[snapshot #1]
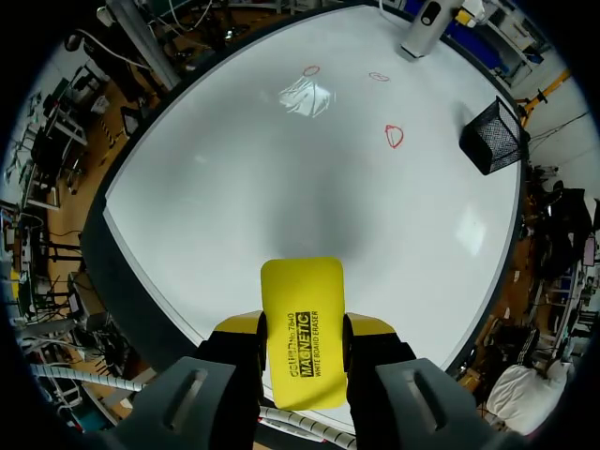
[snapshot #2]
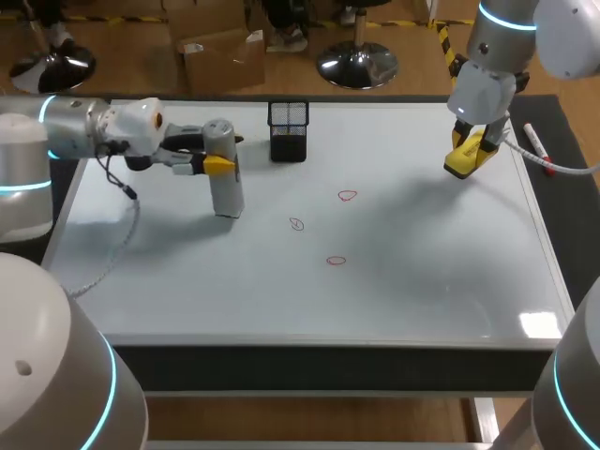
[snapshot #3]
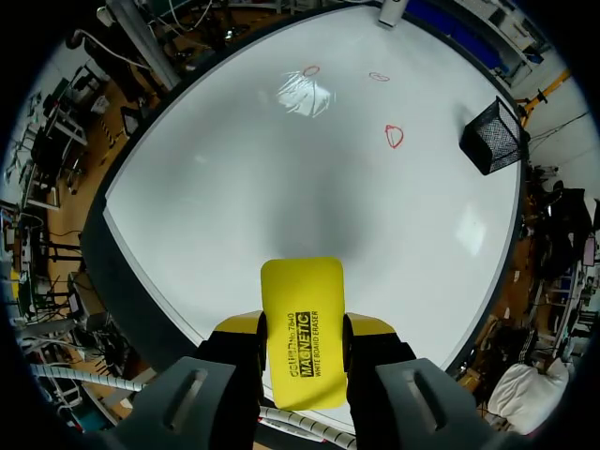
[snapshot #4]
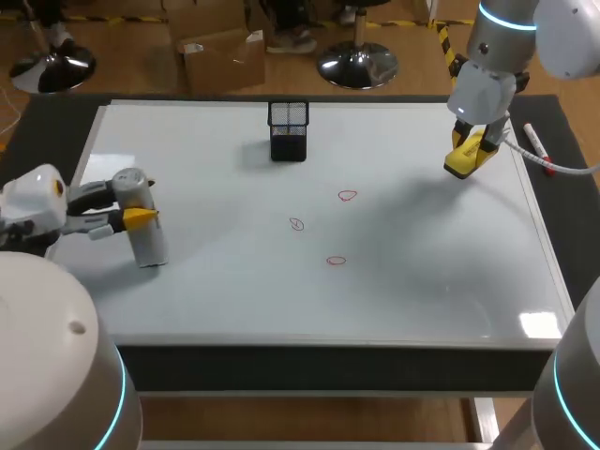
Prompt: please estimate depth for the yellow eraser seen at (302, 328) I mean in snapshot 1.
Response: 0.093 m.

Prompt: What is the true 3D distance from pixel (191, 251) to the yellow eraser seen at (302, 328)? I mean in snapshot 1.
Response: 0.166 m.

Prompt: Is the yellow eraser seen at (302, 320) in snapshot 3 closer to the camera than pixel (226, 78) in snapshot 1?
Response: Yes.

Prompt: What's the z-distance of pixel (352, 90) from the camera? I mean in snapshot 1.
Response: 0.222 m.

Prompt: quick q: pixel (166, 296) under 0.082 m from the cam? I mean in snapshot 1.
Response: No.

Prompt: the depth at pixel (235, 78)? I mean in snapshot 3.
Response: 0.225 m.

